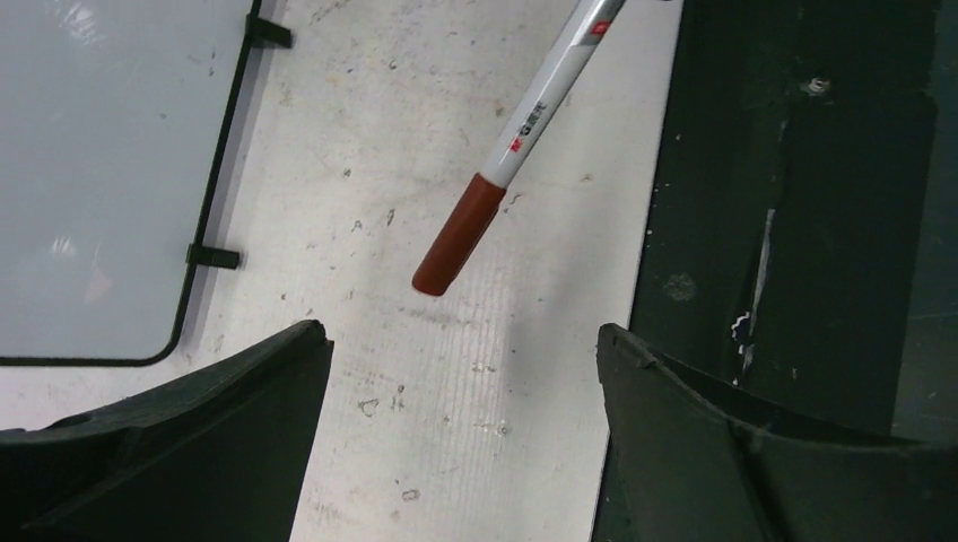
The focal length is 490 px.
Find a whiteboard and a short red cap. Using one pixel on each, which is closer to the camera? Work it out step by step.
Whiteboard: at (118, 67), depth ≈ 27.6 cm
Short red cap: at (477, 208), depth ≈ 14.4 cm
Depths: 14.4 < 27.6
Closer to the camera: short red cap
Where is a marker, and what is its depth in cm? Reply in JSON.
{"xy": [580, 38], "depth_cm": 12.5}
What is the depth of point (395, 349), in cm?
30.9
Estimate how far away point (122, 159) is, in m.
0.285
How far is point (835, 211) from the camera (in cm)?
25.8
